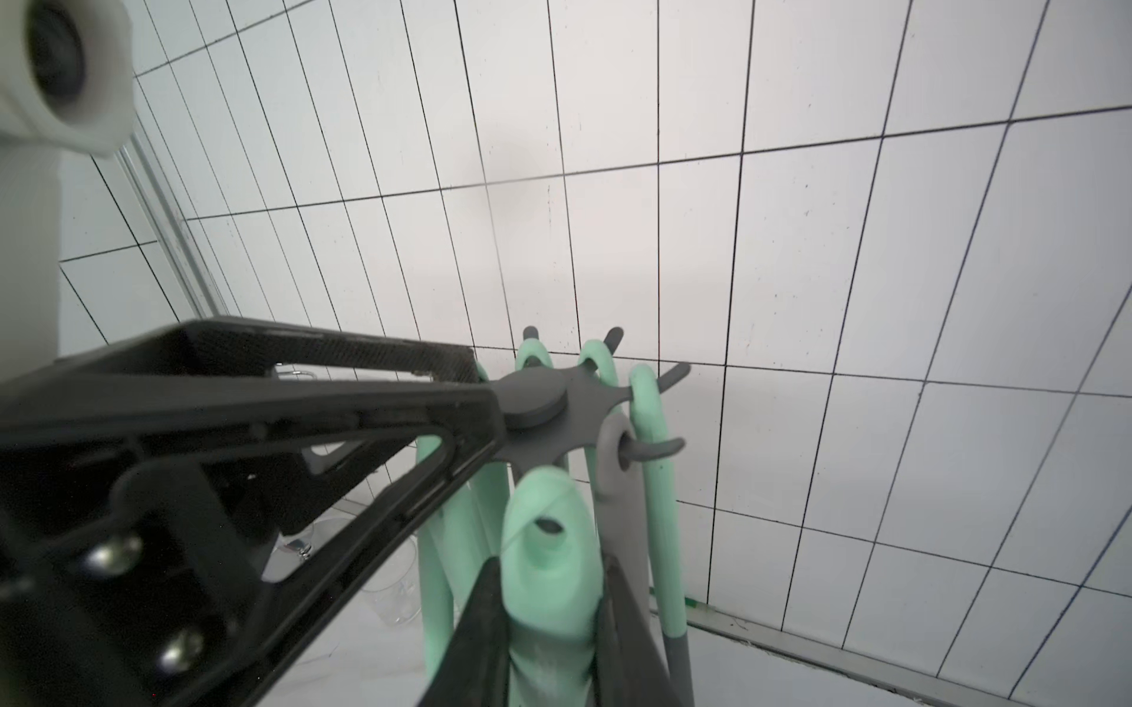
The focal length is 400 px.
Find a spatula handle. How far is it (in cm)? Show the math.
Location: (546, 587)
Edge pixels: (500, 585), (603, 585)
Size in the image = 603 - 500 = 103 px
Real size ≈ 2.0 cm
Distance = focal length × real size / size in the image = 400 × 2.0 / 103 = 7.8 cm
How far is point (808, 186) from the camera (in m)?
0.27
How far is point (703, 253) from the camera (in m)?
0.32
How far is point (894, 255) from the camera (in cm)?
27.0
